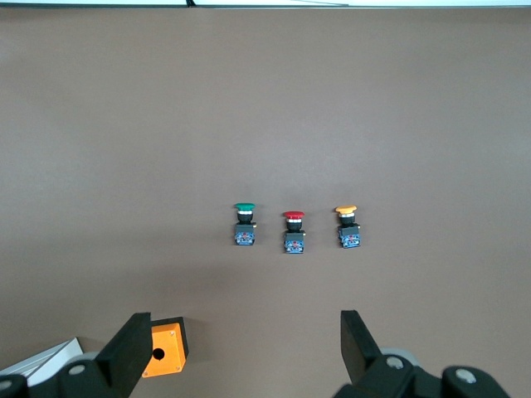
What lateral correction lines the TCP up with the metal bolt located at (463, 375)?
[A] right 6.8 centimeters
[B] left 6.8 centimeters
Answer: A
